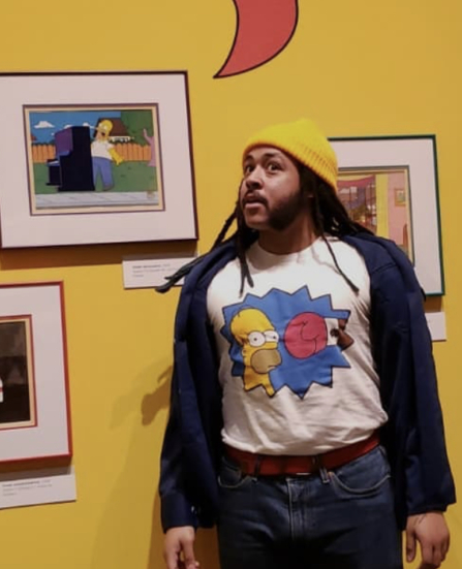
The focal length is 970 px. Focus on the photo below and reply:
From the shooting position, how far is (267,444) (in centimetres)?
189

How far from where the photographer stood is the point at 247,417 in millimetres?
1931

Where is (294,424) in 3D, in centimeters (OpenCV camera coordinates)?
(12, 27, 187)

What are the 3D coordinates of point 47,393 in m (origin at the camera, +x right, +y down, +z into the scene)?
(-0.40, 0.24, 2.16)

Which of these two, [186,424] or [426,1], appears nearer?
[186,424]

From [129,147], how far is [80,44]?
257 mm

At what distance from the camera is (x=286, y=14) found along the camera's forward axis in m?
2.27

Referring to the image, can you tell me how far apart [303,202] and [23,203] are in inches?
24.8

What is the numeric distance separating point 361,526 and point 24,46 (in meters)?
1.26

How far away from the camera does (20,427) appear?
84.5 inches

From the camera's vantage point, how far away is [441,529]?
6.25ft

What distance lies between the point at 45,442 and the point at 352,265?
0.78 meters

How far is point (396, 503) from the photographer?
6.36ft

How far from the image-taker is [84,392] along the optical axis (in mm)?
2192

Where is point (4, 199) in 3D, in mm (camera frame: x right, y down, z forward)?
(-495, -186, 2138)

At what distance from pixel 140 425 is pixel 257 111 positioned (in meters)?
0.77

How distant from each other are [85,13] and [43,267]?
0.58m

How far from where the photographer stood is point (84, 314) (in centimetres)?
219

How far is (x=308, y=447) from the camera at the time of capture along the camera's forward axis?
1879 millimetres
